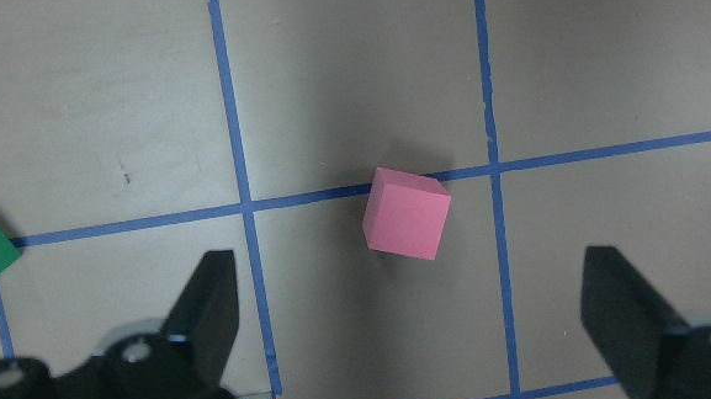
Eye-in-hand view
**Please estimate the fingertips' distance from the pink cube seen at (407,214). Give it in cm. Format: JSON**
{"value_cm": 33}

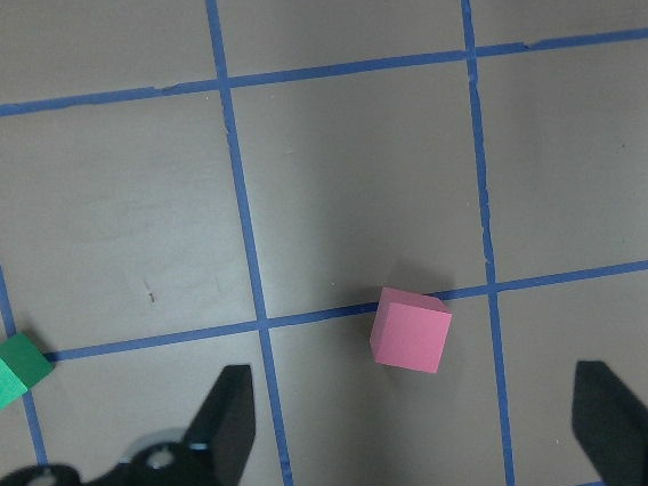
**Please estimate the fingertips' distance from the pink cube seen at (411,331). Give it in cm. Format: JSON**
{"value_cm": 33}

